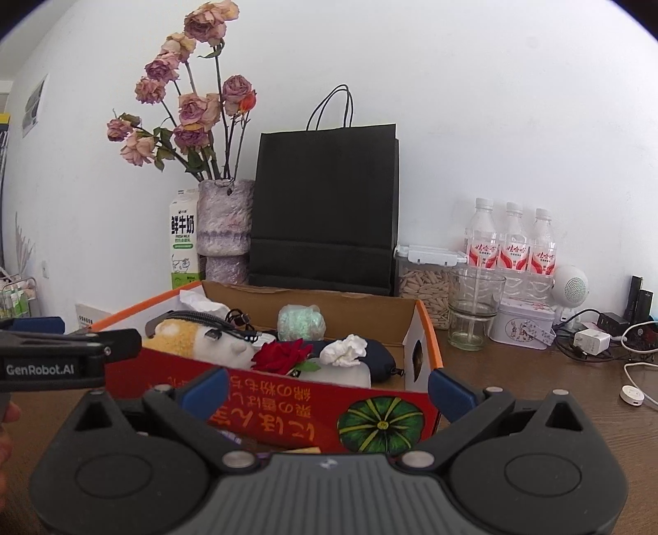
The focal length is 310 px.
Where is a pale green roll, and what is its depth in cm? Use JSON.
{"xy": [300, 323], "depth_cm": 36.6}
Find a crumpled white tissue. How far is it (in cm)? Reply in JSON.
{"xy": [343, 349], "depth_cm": 25.9}
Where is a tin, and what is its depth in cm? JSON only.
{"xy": [524, 327], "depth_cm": 41.1}
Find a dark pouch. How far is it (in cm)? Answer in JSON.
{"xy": [378, 358], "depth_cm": 32.4}
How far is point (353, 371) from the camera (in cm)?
26.3
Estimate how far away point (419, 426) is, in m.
0.188
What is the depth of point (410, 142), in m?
0.522
